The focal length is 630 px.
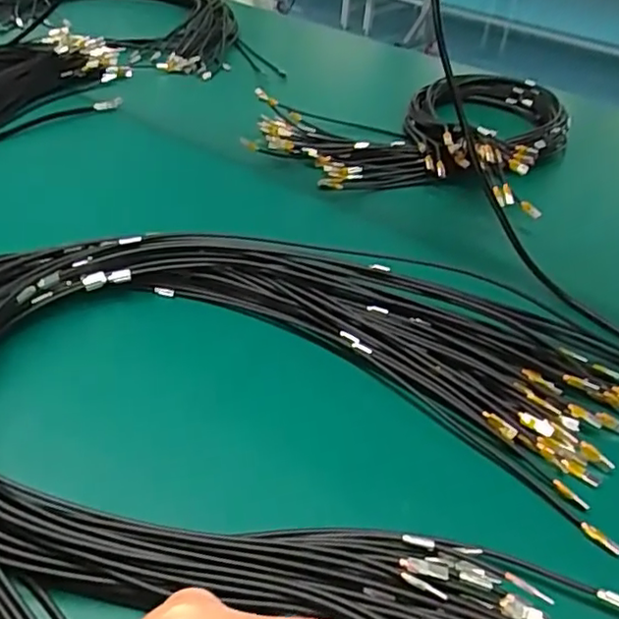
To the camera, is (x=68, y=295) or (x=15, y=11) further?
(x=15, y=11)

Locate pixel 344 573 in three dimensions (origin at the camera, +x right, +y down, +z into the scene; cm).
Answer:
(1.8, 13.5, 31.9)

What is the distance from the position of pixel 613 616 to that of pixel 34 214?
709 millimetres

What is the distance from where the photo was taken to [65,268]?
19.09 inches

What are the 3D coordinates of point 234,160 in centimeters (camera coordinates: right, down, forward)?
(-9.0, -17.9, 75.2)

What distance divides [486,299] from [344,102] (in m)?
1.185

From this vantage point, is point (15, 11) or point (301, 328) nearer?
point (301, 328)

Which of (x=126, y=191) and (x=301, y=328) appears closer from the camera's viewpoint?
(x=301, y=328)

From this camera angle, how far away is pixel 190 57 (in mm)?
1002

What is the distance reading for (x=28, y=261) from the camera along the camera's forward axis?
0.491 meters

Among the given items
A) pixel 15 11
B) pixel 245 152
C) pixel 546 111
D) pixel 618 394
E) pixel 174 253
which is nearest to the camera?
pixel 618 394

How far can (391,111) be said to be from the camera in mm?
1583

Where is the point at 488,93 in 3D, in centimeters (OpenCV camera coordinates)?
(27.1, -32.6, 94.4)

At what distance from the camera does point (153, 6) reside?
127.9cm

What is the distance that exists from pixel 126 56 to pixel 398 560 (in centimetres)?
90.1

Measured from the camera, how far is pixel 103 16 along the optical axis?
1.198 metres

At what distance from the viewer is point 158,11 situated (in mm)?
1260

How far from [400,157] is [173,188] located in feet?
0.940

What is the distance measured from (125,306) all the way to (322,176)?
0.311 metres

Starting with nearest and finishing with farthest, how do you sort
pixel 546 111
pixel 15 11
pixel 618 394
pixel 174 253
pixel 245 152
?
pixel 618 394 → pixel 174 253 → pixel 245 152 → pixel 546 111 → pixel 15 11

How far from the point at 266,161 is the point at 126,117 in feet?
0.707

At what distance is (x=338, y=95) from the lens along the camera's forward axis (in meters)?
1.548

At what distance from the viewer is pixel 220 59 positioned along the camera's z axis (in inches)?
40.65
